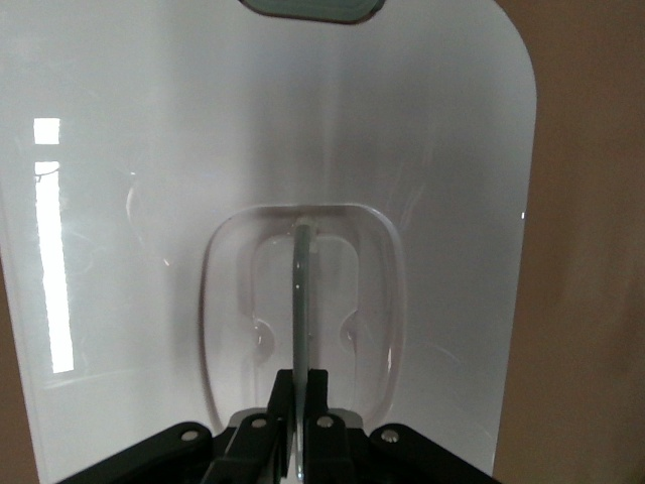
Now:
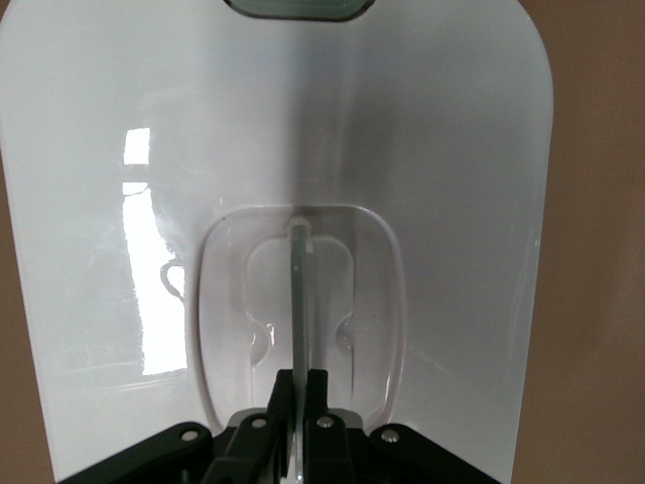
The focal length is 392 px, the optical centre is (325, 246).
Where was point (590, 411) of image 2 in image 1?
[554, 360]
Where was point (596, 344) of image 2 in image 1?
[556, 295]
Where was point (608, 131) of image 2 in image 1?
[553, 100]
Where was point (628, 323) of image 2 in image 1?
[582, 275]
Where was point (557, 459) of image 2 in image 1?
[528, 407]
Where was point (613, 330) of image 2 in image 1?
[570, 282]
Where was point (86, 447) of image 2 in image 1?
[96, 355]
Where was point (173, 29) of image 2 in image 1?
out of view
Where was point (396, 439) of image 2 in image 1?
on the gripper
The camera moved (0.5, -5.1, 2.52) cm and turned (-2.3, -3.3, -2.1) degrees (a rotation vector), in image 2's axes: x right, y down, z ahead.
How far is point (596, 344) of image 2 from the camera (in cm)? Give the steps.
Same point in image 1: (556, 295)
Lens distortion: small
With the camera's turn undone = (556, 295) rotated by (2.3, 3.3, 2.1) degrees = (585, 290)
Parallax in y = 290 - 344 = -54 px
Pixels from centre = 290 - 246 = 44 px
Depth = (focal length * move down - pixels from centre * move ahead) / parallax = (392 * (-5.1) - 44 * 2.52) / (-54) = (-1999.2 - 110.88) / (-54) = -2110.08 / (-54) = 39.1 cm
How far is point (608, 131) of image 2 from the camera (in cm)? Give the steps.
Same point in image 1: (553, 100)
Lens distortion: small
With the camera's turn undone = (553, 100) rotated by (2.3, 3.3, 2.1) degrees = (594, 85)
Parallax in y = 85 - 131 = -46 px
Pixels from centre = 85 - 246 = -161 px
Depth = (focal length * move down - pixels from centre * move ahead) / parallax = (392 * (-5.1) - (-161) * 2.52) / (-46) = (-1999.2 - (-405.72)) / (-46) = -1593.48 / (-46) = 34.6 cm
